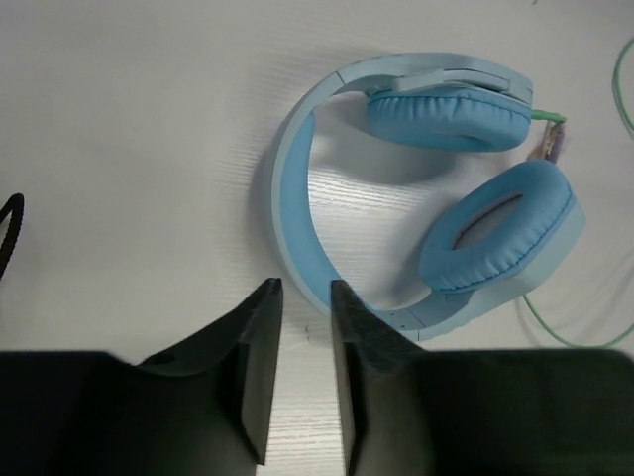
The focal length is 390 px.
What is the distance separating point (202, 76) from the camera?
0.880ft

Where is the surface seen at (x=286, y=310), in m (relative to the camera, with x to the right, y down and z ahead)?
(-0.023, 0.048, 0.276)

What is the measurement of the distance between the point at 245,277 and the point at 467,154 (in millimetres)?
214

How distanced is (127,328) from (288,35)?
237mm

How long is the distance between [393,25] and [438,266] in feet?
0.667

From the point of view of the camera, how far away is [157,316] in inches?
9.85

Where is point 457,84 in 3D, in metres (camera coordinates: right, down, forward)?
(0.081, -0.094, 0.227)

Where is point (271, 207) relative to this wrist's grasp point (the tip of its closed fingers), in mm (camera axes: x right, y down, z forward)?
(-23, -38, 86)

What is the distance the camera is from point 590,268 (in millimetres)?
365

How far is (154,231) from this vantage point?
0.252 m

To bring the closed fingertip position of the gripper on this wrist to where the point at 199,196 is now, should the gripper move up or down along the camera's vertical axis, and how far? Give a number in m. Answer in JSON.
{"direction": "up", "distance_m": 0.048}

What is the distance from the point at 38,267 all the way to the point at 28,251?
0.011 metres

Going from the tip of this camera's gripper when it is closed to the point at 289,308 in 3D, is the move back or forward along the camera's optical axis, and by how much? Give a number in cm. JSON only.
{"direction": "forward", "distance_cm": 12.8}

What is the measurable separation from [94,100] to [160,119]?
4.1cm

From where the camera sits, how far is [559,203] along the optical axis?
9.20 inches

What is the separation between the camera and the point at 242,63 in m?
0.277

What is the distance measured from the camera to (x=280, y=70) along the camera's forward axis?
0.286m

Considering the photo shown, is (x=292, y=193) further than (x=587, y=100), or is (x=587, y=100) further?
(x=587, y=100)

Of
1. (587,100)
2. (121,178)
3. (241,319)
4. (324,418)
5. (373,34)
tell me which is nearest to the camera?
(241,319)

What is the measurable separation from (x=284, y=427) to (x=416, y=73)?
0.248 meters

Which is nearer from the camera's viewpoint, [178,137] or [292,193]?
[292,193]

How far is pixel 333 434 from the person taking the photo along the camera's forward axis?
11.07 inches

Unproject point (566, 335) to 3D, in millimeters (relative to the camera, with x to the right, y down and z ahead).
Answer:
(226, 84, 352)

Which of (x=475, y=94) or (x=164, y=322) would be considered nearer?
(x=475, y=94)

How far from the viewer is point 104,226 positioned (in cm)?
24.4

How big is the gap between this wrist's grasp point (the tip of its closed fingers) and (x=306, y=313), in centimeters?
13.6

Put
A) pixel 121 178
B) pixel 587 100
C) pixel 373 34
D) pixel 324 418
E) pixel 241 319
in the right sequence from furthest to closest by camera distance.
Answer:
pixel 587 100 > pixel 373 34 > pixel 324 418 > pixel 121 178 > pixel 241 319
